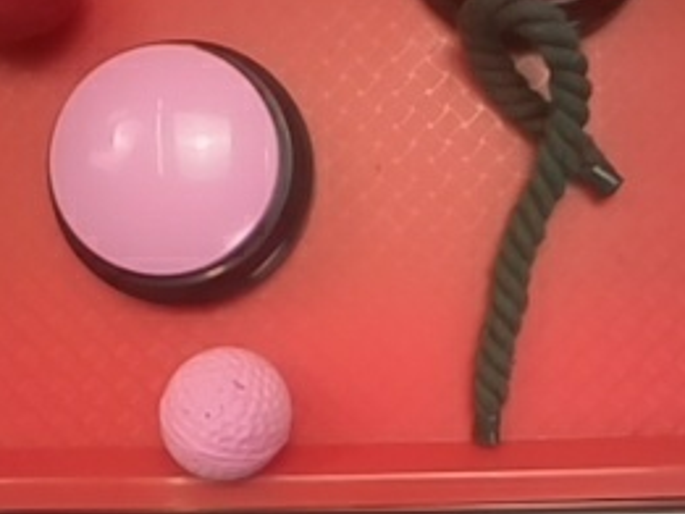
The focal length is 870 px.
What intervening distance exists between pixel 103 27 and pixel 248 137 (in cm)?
8.0

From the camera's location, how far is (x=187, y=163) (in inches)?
10.38

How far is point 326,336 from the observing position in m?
0.29

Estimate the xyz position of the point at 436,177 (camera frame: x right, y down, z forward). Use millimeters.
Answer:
(32, -27, 295)

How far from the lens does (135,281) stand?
0.28 m

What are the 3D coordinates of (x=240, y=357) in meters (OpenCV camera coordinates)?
(-0.032, 0.031, 0.267)

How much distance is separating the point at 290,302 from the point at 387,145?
6.3 cm

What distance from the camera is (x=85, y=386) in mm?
295

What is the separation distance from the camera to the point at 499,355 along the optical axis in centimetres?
28.2

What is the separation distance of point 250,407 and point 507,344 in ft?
0.28

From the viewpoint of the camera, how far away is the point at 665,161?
292mm

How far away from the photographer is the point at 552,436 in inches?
11.26

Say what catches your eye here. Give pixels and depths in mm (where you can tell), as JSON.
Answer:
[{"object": "pink textured ball", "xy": [229, 413], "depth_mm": 258}, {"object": "pink button", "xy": [174, 163], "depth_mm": 264}, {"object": "dark green rope", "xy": [528, 195]}]

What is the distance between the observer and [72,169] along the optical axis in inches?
10.54

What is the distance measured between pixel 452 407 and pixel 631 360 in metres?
0.06
